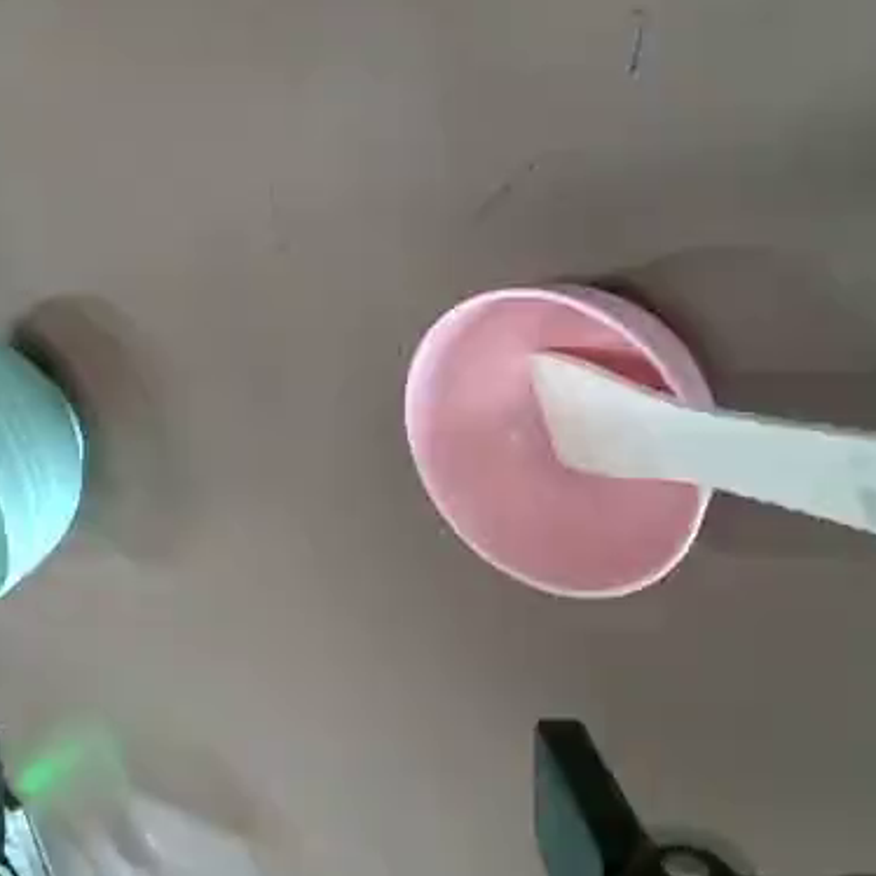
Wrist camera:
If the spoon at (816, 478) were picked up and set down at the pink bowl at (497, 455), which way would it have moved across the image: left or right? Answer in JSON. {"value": "left"}
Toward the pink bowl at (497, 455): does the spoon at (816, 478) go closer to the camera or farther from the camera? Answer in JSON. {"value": "farther"}
